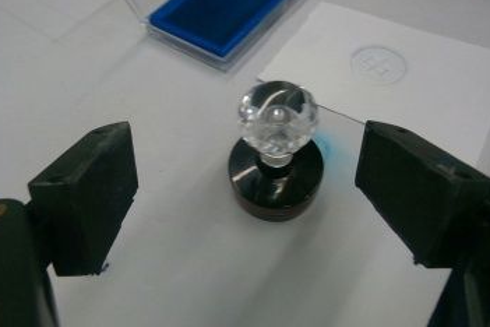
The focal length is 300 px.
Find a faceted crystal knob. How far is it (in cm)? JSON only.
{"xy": [278, 106], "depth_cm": 12.3}
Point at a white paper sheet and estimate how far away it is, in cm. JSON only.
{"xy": [395, 74], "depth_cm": 21.8}
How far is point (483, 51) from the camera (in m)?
0.22
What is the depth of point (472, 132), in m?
0.19
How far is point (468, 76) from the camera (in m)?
0.21
